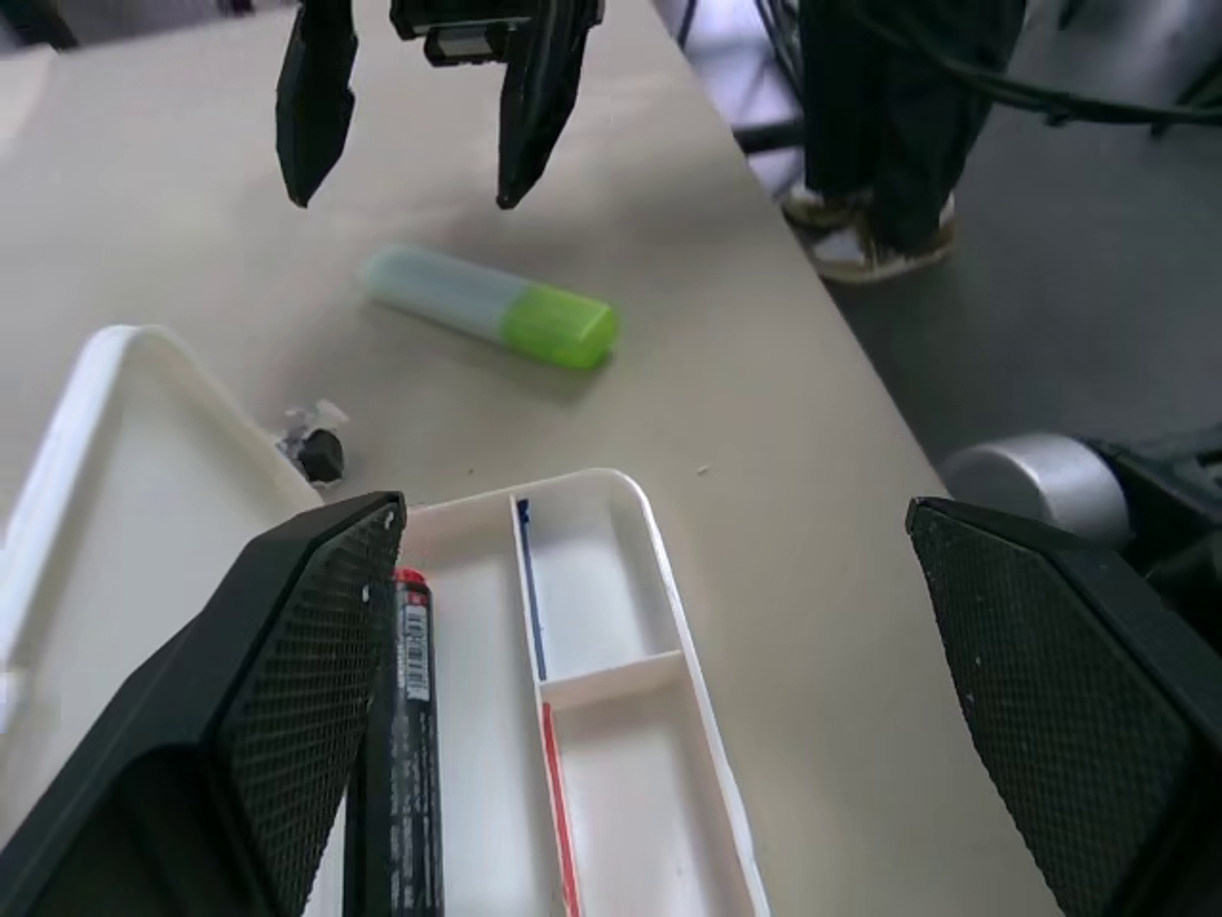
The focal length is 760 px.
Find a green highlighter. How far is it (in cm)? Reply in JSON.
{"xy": [566, 329], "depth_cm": 25.3}
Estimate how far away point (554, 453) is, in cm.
23.5
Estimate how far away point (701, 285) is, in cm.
27.9
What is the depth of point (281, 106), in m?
0.23
